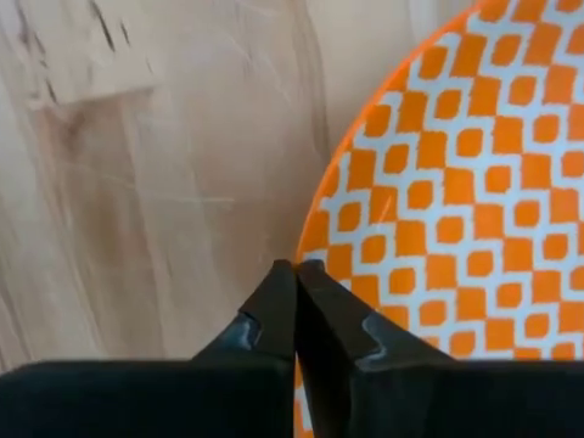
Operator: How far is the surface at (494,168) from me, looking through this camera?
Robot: ~5.8 in
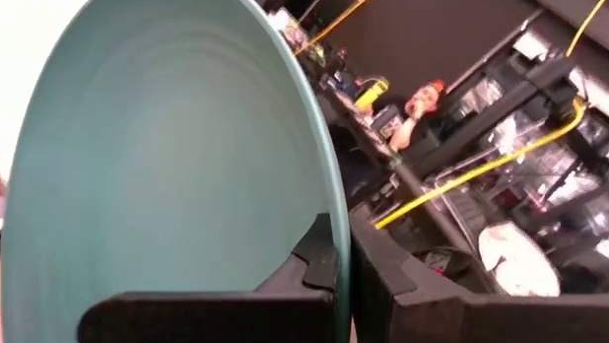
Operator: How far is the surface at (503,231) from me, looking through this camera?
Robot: ~29.2 in
